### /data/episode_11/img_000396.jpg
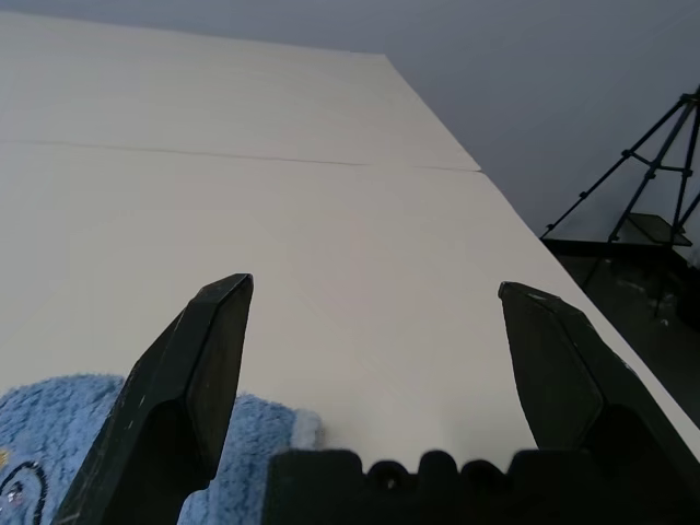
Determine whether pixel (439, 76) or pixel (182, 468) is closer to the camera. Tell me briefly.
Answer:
That's pixel (182, 468).
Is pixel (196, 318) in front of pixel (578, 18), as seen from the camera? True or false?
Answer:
True.
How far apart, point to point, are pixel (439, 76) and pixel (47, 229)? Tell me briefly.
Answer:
They're about 99.7 centimetres apart.
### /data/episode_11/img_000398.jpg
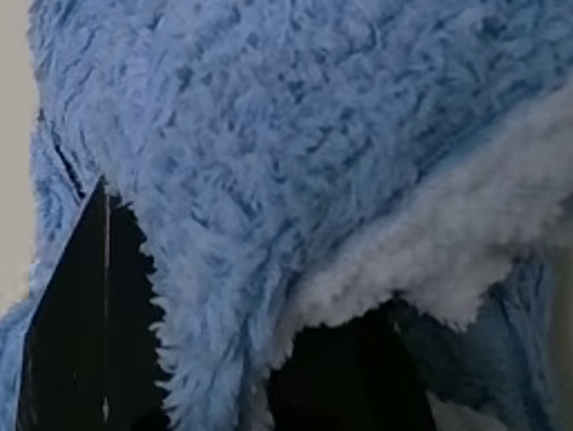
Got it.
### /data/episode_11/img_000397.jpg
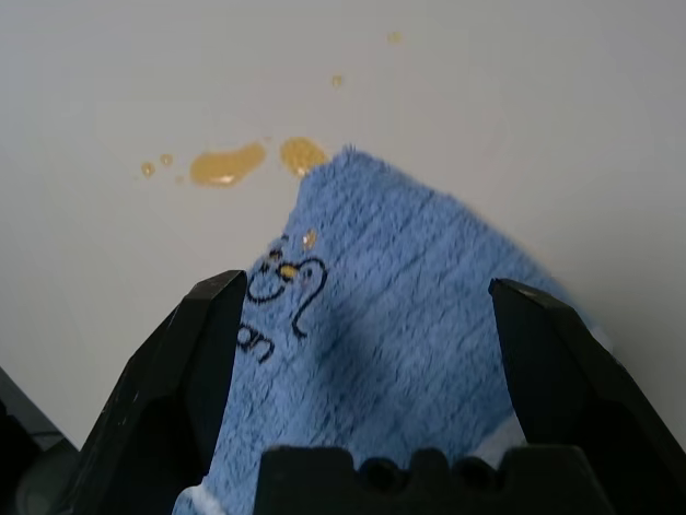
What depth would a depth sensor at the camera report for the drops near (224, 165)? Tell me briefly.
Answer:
20.7 centimetres from the camera.
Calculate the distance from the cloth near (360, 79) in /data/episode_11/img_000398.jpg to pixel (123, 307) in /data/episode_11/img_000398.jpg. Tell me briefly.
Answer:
About 3.1 centimetres apart.
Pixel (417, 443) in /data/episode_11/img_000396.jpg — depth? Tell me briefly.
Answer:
Roughly 19.7 centimetres from the viewpoint.
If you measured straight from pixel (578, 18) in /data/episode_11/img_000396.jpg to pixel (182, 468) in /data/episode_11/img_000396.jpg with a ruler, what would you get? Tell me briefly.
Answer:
Estimated: 135.7 centimetres.
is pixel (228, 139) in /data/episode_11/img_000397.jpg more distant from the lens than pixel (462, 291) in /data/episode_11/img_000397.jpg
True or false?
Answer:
True.
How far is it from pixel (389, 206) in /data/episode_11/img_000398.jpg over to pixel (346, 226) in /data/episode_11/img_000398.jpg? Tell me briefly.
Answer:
Approximately 0.5 centimetres.
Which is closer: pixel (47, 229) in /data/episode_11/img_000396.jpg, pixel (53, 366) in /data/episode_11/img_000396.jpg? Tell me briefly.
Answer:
The nearer one is pixel (53, 366) in /data/episode_11/img_000396.jpg.
